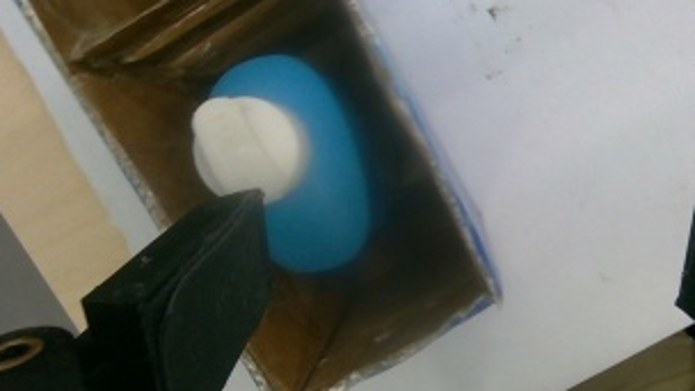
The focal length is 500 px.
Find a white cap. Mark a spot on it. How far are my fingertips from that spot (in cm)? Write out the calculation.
Where the fingertips would meet: at (470, 207), depth ≈ 11.2 cm
White cap: at (252, 152), depth ≈ 14.3 cm
Ahead = object depth - fingertip depth = 14.3 - 11.2 = 3.1 cm
Right of the fingertips ≈ -6.0 cm
Down from the fingertips ≈ -1.4 cm
Total distance = sqrt(ahead^2 + right^2 + down^2) = sqrt(3.1^2 + (-6.0)^2 + (-1.4)^2) = 6.9 cm
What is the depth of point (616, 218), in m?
0.34
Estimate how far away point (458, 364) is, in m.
0.35
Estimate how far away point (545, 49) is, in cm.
33.0
